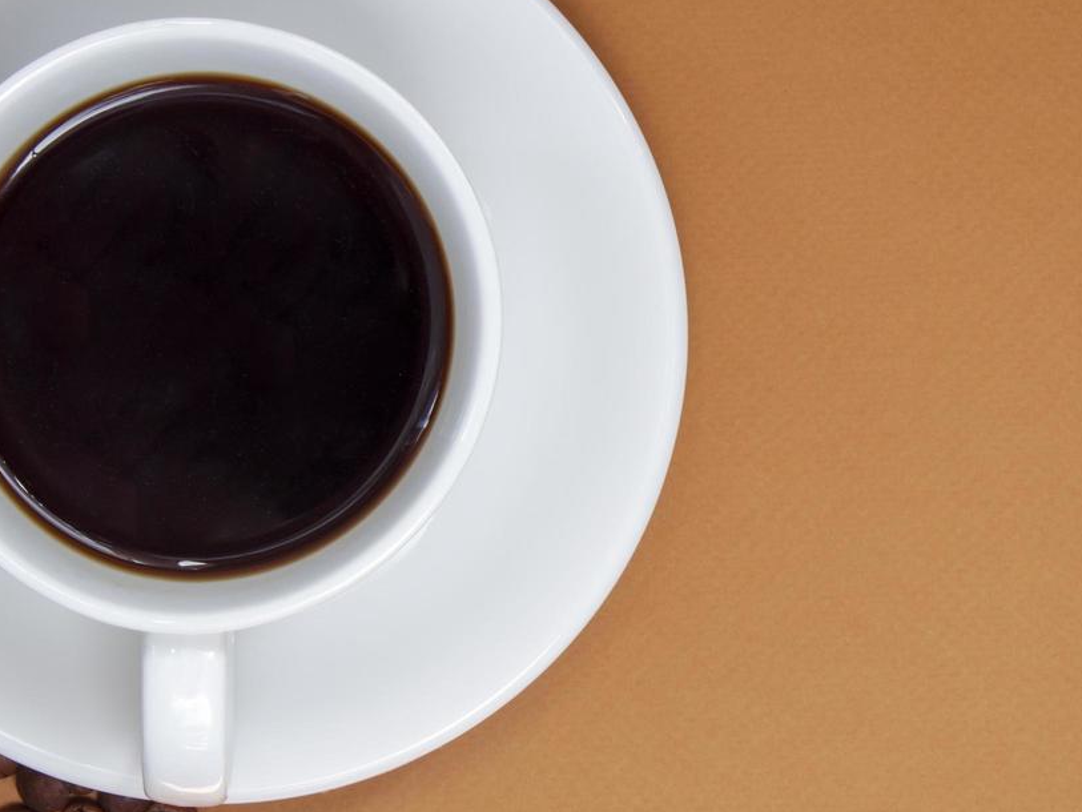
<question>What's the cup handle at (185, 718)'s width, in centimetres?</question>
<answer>It's about 1.3 cm across.</answer>
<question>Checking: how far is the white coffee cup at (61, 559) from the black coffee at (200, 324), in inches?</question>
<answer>Roughly 1.7 in.</answer>
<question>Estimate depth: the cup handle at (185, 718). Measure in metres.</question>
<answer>Roughly 0.261 m.</answer>
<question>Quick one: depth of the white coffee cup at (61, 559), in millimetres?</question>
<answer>268 mm.</answer>
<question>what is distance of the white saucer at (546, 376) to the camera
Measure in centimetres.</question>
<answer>It's about 30.3 cm away.</answer>
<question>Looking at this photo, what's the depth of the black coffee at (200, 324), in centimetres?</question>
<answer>That's 28.9 cm.</answer>
